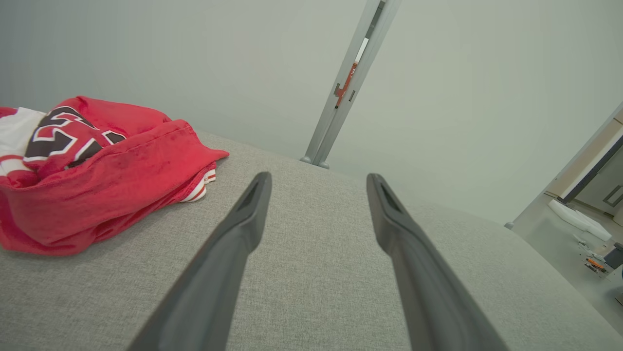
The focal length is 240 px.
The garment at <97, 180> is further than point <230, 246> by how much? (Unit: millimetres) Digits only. 111
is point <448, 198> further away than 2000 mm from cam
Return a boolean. False
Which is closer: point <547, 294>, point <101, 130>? point <101, 130>
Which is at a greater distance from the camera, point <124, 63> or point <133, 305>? point <124, 63>
